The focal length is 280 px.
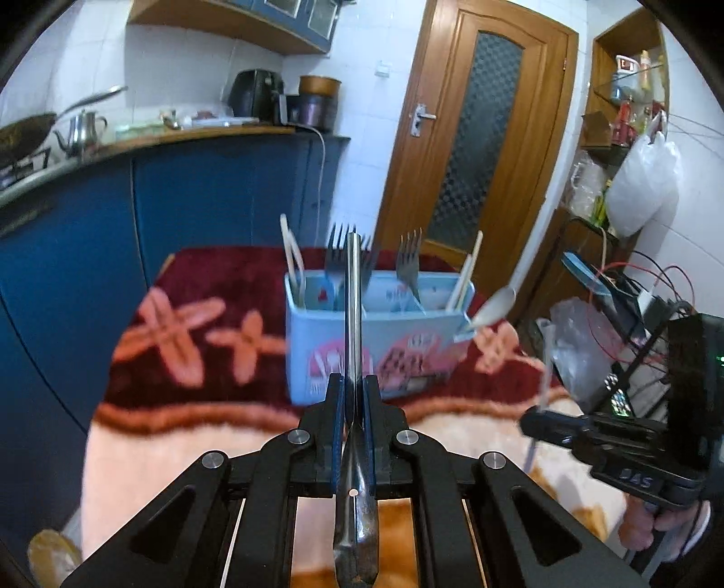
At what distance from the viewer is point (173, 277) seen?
0.357 metres

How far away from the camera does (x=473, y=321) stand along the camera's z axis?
283 mm

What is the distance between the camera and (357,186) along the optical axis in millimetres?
1516

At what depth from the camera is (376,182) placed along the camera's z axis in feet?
4.832

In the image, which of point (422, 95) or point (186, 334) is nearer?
point (186, 334)

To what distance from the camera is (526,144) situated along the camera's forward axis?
1.059 meters

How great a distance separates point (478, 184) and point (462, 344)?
4.321 feet

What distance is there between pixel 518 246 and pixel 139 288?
1702mm

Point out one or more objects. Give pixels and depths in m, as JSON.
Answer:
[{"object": "white spoon", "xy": [496, 305], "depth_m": 0.270}, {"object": "metal utensil", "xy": [353, 308], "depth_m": 0.131}, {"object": "light blue utensil box", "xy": [380, 344], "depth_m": 0.224}, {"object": "wooden door", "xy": [475, 136], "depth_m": 1.121}]

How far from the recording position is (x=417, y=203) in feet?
4.556

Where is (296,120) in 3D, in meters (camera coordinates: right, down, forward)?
(-0.300, -0.952, 1.146)

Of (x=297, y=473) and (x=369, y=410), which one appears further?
(x=369, y=410)

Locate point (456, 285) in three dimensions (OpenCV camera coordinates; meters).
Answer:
(0.111, -0.027, 0.293)

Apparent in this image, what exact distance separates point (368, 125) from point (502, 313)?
146.1 centimetres

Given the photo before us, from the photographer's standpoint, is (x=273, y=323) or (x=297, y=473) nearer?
(x=297, y=473)

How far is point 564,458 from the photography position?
225mm

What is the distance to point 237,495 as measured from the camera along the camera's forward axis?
61 millimetres

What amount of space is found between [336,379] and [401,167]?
1425 millimetres
